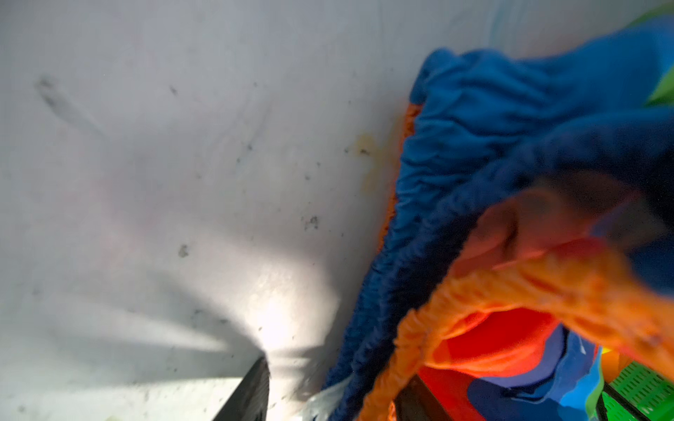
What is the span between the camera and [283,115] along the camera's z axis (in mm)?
61

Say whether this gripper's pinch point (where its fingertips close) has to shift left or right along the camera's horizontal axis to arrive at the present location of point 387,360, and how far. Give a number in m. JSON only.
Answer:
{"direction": "right", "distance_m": 0.023}

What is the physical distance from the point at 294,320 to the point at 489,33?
0.372 feet

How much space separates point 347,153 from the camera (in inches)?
2.85

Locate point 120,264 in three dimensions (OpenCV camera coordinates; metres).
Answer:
(-0.053, 0.009, 0.060)

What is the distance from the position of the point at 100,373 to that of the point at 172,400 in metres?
0.03

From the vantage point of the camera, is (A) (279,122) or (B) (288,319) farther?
(B) (288,319)

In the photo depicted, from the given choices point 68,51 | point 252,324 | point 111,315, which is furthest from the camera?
point 252,324

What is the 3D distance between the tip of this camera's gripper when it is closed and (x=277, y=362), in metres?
0.02

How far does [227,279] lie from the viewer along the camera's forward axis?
0.244 ft

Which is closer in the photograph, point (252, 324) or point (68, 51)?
point (68, 51)

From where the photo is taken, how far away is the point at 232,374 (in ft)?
0.31

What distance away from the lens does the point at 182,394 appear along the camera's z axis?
87mm

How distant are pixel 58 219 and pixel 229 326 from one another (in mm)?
52

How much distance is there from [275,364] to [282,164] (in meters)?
0.08

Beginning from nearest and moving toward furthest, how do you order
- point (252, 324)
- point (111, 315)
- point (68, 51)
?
point (68, 51), point (111, 315), point (252, 324)

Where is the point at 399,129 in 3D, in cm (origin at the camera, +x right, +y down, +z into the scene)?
(2.3, -2.9, 7.6)

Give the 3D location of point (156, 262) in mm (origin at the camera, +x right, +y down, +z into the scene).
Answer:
(-47, 9, 64)

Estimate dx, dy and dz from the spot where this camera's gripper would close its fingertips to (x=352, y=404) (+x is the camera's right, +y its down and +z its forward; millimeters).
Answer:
(11, 21, 8)

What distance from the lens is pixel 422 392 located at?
69 mm

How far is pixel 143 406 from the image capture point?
0.08 metres

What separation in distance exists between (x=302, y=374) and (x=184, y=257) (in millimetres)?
79

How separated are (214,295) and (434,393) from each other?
0.11 meters

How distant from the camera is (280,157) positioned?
65mm

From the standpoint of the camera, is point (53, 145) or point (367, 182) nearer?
point (53, 145)

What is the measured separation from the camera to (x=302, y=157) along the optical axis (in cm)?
6.7

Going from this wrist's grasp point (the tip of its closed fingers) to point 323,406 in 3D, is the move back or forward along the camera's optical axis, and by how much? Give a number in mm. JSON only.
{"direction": "forward", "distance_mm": 23}
